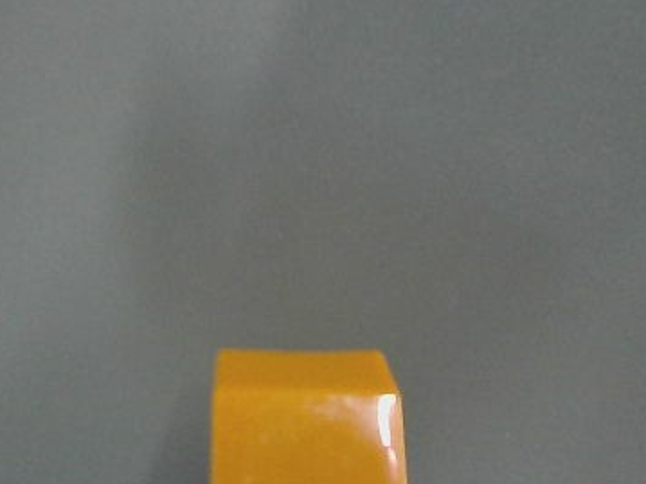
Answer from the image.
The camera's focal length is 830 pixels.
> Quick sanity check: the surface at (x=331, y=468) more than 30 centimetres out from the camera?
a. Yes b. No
b
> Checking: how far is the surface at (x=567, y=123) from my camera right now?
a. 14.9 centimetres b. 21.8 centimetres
b
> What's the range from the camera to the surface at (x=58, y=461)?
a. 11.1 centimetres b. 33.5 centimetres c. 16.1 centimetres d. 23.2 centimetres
d
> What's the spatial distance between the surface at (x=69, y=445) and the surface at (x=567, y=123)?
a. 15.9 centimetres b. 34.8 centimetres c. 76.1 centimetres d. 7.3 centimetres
a
